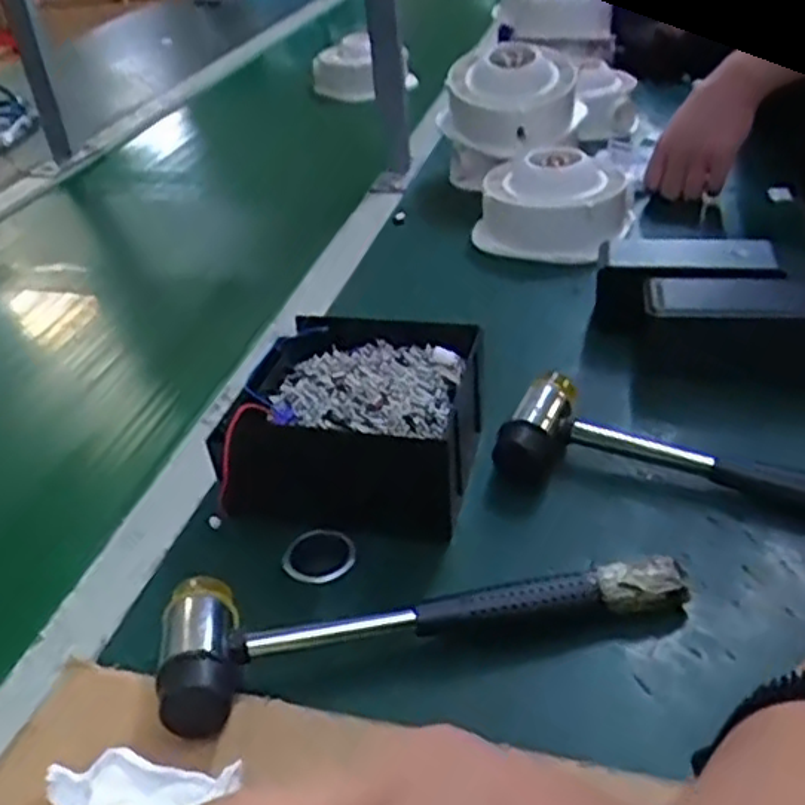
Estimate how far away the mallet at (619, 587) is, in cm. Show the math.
Edge pixels: (158, 707), (677, 562)
Real size ~ 26.3 cm
Size in the image = sqrt((677 - 158)**2 + (707 - 562)**2) = 539 px
Focal length ~ 840 px
Depth = focal length * real size / size in the image = 840 * 26.3 / 539 = 41.0 cm
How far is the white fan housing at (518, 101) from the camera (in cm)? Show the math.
Edge pixels: (447, 96), (576, 96)
Real size ~ 13.5 cm
Size in the image = 576 - 447 = 129 px
Depth = focal length * real size / size in the image = 840 * 13.5 / 129 = 87.9 cm
